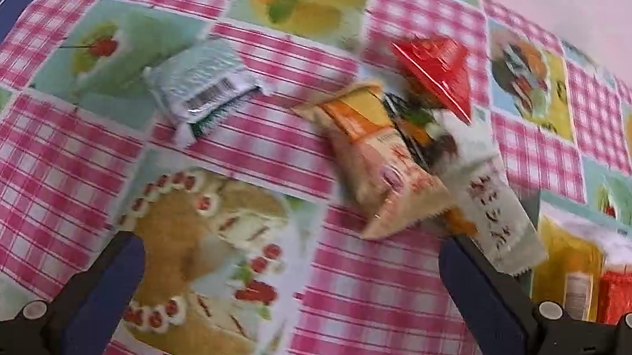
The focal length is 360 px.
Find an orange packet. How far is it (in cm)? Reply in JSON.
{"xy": [395, 195], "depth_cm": 18.4}
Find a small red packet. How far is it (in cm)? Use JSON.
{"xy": [437, 62], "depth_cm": 22.4}
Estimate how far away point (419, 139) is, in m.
0.250
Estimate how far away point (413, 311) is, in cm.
18.6
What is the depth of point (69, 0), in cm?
27.6
